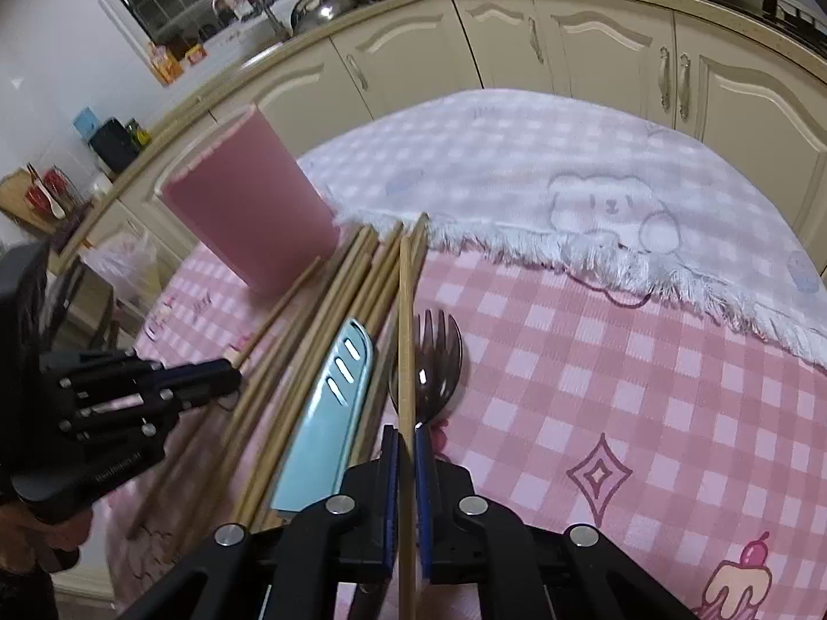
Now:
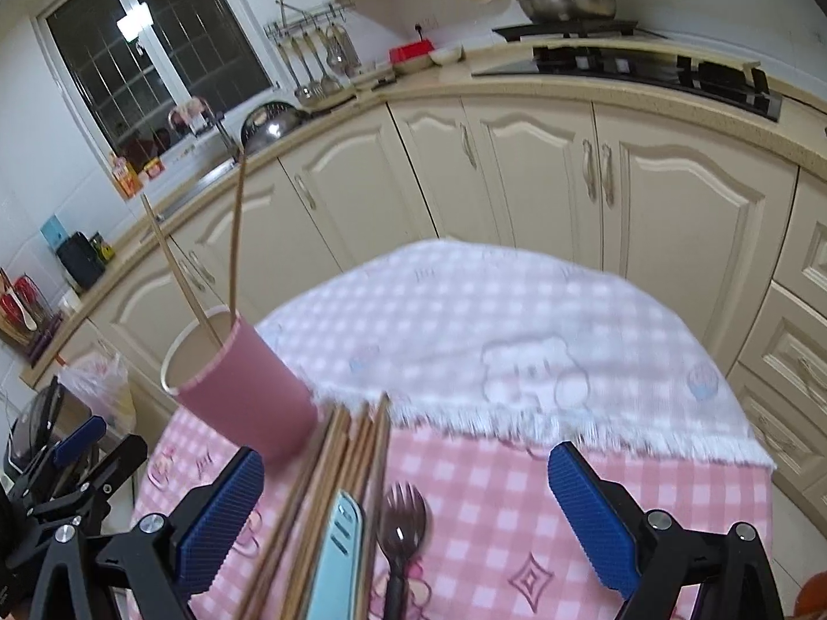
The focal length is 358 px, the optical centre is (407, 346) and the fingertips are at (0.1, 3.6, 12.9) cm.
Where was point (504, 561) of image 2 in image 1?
[565, 442]
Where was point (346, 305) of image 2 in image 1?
[390, 138]
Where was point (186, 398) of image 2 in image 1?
[175, 194]
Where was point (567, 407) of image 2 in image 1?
[655, 251]
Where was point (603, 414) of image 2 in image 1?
[699, 269]
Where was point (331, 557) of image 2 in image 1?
[322, 407]
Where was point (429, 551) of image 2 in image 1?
[459, 413]
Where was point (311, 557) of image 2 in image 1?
[298, 409]
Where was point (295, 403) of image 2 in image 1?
[312, 221]
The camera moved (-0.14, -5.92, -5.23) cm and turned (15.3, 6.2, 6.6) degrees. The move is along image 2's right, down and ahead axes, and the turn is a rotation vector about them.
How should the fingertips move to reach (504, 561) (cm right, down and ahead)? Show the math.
In image 1: (565, 442)
Lens distortion: too large to triangulate
Depth ~ 17.0 cm
Right of the camera ~ 5.5 cm
Down from the camera ~ 12.1 cm
Offset = (right, down, depth) - fingertips = (5.5, 12.1, 17.0) - (0.1, 3.6, 12.9) = (5.4, 8.5, 4.1) cm
If I closed now, would that point be between the fingertips? no
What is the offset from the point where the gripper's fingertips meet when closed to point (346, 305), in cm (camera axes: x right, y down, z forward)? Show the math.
In image 1: (390, 138)
Lens distortion: too large to triangulate
Depth ~ 37.1 cm
Right of the camera = (x - centre x) * depth / focal length = (346 - 407) * 37.1 / 358 = -6.3 cm
Down from the camera = (y - centre y) * depth / focal length = (305 - 346) * 37.1 / 358 = -4.2 cm
Offset = (right, down, depth) - fingertips = (-6.3, -4.2, 37.1) - (0.1, 3.6, 12.9) = (-6.4, -7.8, 24.2) cm
If I closed now, would that point be between the fingertips? no
